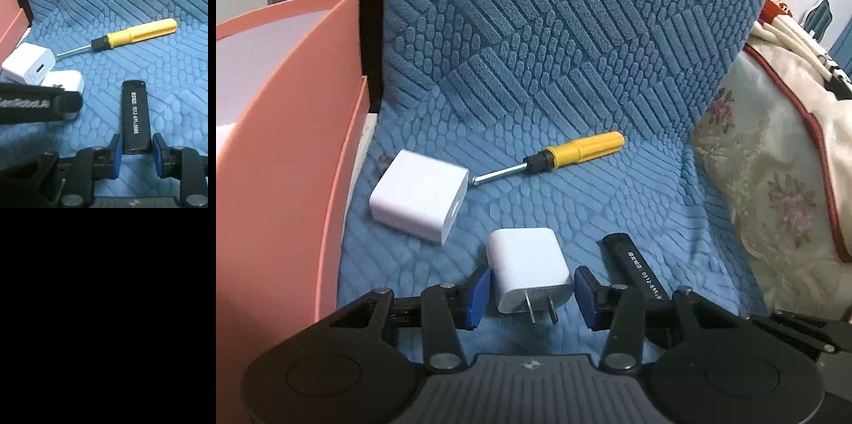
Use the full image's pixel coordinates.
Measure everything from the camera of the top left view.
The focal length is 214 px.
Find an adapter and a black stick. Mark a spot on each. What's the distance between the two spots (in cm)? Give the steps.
Adapter: at (29, 64), depth ≈ 22.6 cm
Black stick: at (135, 116), depth ≈ 17.6 cm
Difference across the image ≈ 13.4 cm
Depth difference = 22.6 − 17.6 = 5.0 cm
Total distance = √(difference across the image² + depth difference²) = √(13.4² + 5.0²) = 14.3 cm
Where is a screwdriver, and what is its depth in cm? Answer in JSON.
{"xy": [132, 35], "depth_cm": 26.2}
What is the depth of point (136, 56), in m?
0.255
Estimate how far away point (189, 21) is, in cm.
28.2
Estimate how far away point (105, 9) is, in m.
0.289
